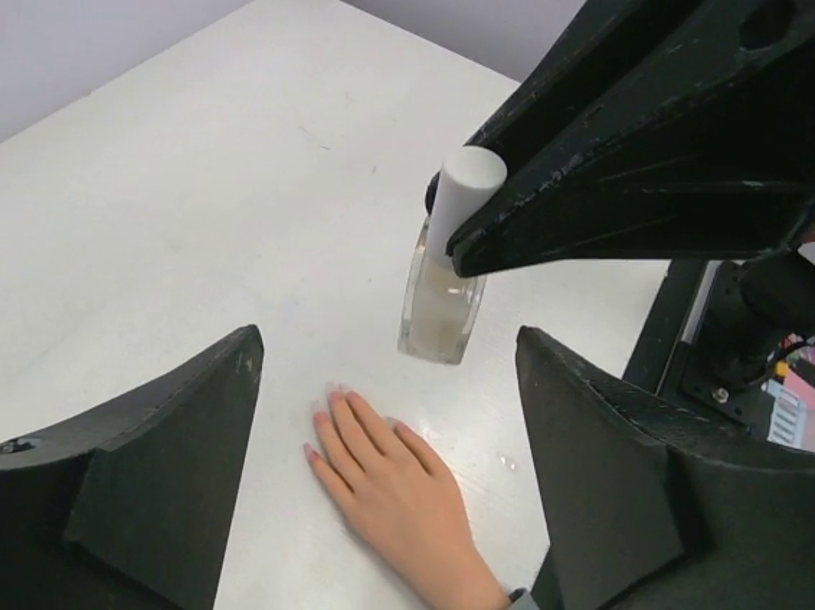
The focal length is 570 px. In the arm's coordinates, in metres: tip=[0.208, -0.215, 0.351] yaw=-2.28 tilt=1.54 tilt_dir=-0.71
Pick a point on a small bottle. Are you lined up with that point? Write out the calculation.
Small bottle: pixel (441, 299)
Where the gripper would land if lowered vertically: (340, 572)
Gap right in the image ≈ 0.013 m
Gap up in the image ≈ 0.008 m
Image right, in the arm's axes = (cos(yaw), sin(yaw)) = (cos(-2.28), sin(-2.28)) = (-0.651, -0.759)
Image up, in the arm's axes = (-sin(yaw), cos(yaw)) = (0.759, -0.651)
Move = gap right × image right + gap up × image up = 0.013 × (-0.651, -0.759) + 0.008 × (0.759, -0.651) = (-0.002, -0.015) m
New position = tip + move = (0.208, -0.215) + (-0.002, -0.015) = (0.206, -0.230) m
Length of the move = √((-0.002)² + (-0.015)²) = 0.015 m
Lined up (within 0.02 m)? 0.015 < 0.02, so yes
